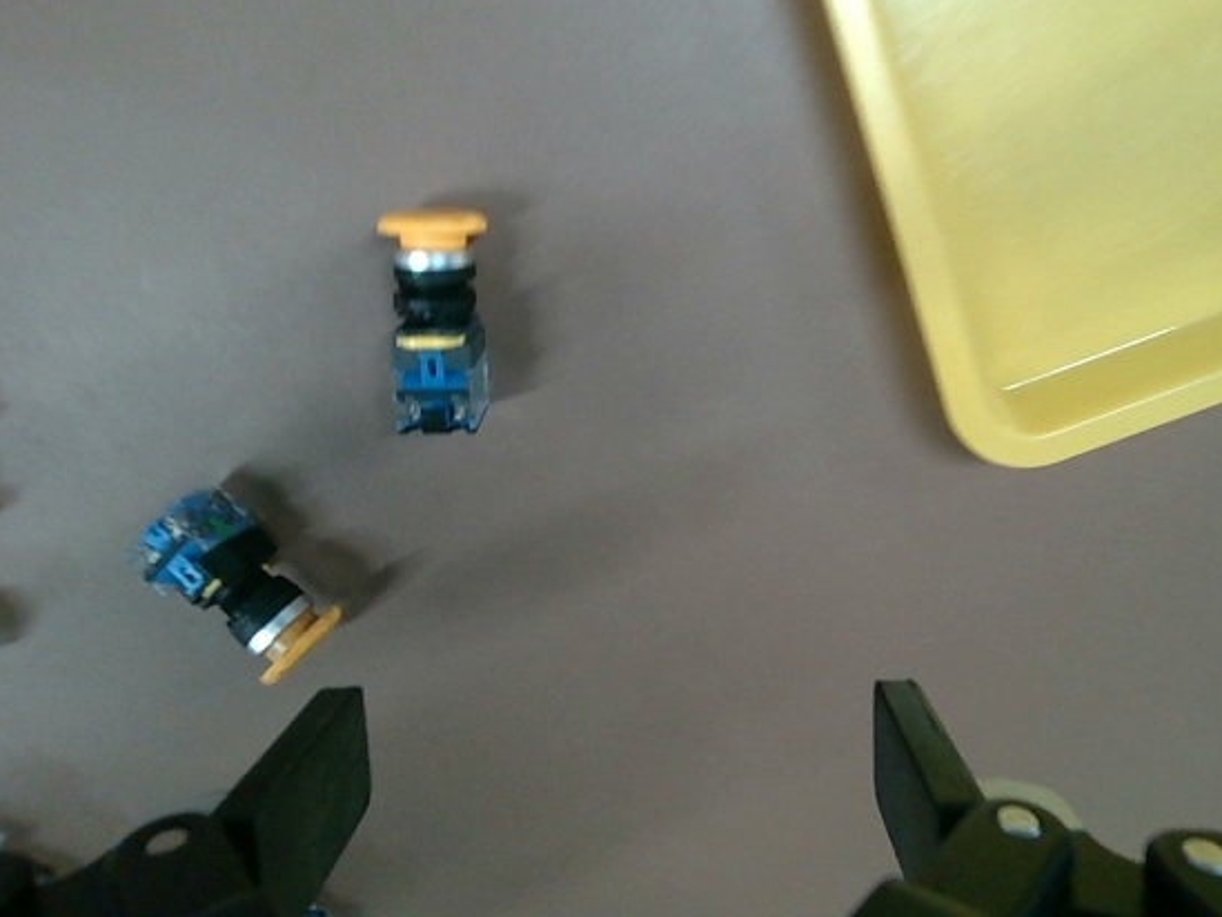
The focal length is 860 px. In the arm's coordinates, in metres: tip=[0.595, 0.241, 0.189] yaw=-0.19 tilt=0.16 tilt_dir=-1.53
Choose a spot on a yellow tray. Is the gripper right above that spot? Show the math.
Yellow tray: at (1116, 139)
Spot straight below the gripper: (628, 404)
Offset right in the picture ≈ 0.192 m
Offset up in the picture ≈ 0.103 m
Picture right, in the arm's axes = (cos(yaw), sin(yaw)) = (cos(-0.19), sin(-0.19)) = (0.982, -0.189)
Picture up, in the arm's axes = (-sin(yaw), cos(yaw)) = (0.189, 0.982)
Move = offset right × picture right + offset up × picture up = 0.192 × (0.982, -0.189) + 0.103 × (0.189, 0.982) = (0.208, 0.065) m
New position = tip + move = (0.595, 0.241) + (0.208, 0.065) = (0.803, 0.306) m
Distance to move = √(0.208² + 0.065²) = 0.218 m
Lined up (within 0.02 m)? 0.218 ≥ 0.02, so no
